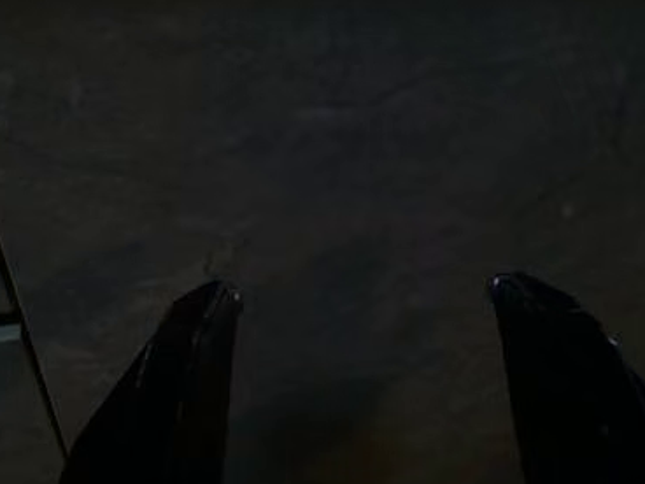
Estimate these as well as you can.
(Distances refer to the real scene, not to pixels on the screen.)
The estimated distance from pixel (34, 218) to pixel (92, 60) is 4.9 cm.
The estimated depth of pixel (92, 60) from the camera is 15.4 cm.
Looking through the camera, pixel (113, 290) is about 20.8 cm away.
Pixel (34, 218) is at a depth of 18.2 cm.
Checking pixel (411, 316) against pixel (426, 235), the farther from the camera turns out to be pixel (411, 316).
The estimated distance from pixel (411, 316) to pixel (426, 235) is 4.5 cm.
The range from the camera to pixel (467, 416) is 34.1 cm.
